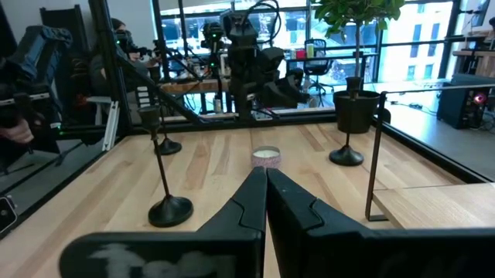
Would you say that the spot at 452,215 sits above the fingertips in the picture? No.
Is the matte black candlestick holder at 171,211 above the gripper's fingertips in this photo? No.
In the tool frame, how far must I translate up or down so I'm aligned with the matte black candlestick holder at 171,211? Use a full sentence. The up/down move of the end effector in its own frame that lines it up with the matte black candlestick holder at 171,211 is 7.1 in down.
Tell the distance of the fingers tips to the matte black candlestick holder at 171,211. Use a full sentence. Measured at the fingertips, my distance to the matte black candlestick holder at 171,211 is 12.0 in.
